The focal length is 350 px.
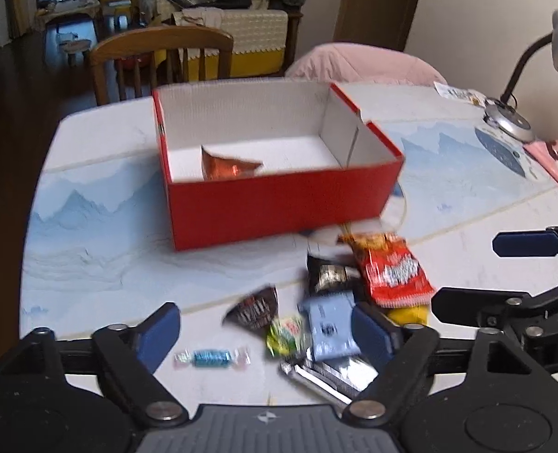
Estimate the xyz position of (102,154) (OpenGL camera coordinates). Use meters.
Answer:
(-0.279, 0.115, -0.490)

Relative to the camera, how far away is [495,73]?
3.181 ft

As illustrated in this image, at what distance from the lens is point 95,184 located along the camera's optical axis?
1.451ft

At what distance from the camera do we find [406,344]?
0.089m

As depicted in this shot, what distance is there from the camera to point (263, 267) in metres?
0.391

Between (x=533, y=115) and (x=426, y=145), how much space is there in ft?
2.035

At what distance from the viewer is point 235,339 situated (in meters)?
0.326

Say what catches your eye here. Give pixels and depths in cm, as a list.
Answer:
- white table (94, 176): 45.3 cm
- wooden chair (162, 39): 89.9 cm
- red box (283, 199): 37.1 cm

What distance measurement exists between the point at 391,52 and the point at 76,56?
2.908 meters

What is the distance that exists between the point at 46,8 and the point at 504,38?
3.656m

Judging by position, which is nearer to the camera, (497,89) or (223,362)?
(223,362)

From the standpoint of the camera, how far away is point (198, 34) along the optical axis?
924 mm

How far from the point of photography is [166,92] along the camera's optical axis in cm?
44.0

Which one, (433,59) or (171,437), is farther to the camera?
(433,59)

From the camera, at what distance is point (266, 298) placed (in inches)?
12.55

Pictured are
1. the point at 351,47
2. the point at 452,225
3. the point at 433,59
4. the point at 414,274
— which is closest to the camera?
the point at 414,274

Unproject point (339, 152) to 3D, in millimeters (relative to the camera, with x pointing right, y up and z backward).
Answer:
(97, 119, -542)

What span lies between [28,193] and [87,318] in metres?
1.523
